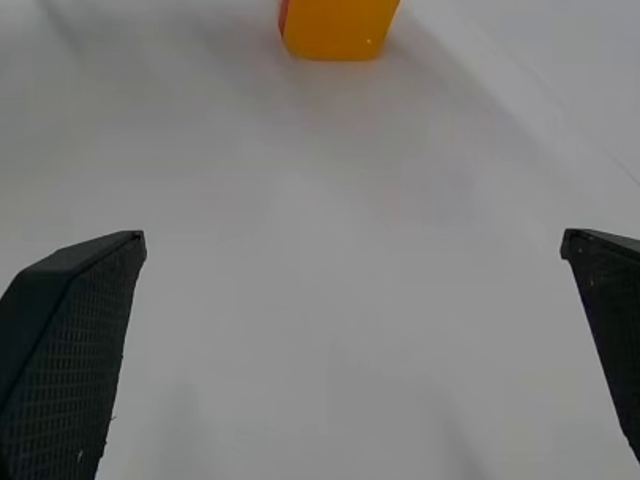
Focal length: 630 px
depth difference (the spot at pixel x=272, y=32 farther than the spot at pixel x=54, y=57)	4.7 cm
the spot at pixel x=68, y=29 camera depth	29.7 cm
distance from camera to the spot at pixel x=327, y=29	31.0 cm
